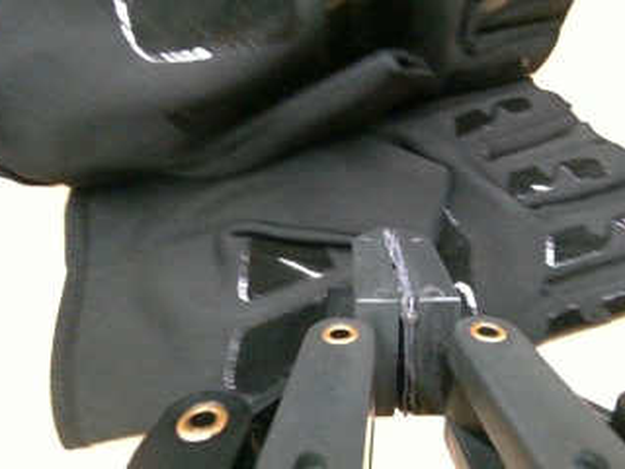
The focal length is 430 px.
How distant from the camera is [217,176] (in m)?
0.136

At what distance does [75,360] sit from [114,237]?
0.116 ft

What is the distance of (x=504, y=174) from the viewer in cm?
12.4

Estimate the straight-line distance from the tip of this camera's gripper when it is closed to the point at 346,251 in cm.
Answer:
1.2

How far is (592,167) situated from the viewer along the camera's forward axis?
0.398ft

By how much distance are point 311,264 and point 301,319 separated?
1.5 centimetres

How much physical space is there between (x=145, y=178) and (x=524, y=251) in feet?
0.385

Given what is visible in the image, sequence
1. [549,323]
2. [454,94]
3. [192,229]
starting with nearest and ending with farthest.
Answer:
1. [549,323]
2. [192,229]
3. [454,94]

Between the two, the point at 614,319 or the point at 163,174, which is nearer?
the point at 614,319

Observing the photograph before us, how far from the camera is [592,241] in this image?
106 millimetres

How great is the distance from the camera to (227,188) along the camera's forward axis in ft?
0.434

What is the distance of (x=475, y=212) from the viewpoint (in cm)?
11.8

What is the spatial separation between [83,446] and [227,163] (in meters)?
0.082

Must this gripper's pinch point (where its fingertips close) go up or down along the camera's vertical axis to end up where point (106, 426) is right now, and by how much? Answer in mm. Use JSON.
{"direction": "down", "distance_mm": 38}

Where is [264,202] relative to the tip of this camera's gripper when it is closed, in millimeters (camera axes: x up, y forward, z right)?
(16, 15, -33)

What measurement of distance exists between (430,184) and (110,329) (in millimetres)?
96

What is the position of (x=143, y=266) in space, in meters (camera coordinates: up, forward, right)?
(-0.009, 0.119, -0.045)

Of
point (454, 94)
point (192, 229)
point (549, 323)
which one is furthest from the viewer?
point (454, 94)

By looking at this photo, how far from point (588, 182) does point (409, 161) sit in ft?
0.176

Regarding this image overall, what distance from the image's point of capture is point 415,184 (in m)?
0.126

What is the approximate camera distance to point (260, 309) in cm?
10.7

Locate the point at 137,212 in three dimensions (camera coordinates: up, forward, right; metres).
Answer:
(0.007, 0.133, -0.052)

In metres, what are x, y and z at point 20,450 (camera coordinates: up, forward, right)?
(-0.061, 0.127, -0.081)

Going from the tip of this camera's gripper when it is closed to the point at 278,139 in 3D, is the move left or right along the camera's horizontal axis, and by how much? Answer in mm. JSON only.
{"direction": "left", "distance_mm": 30}

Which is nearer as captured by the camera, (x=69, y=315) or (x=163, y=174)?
(x=69, y=315)

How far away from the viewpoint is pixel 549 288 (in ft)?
0.340
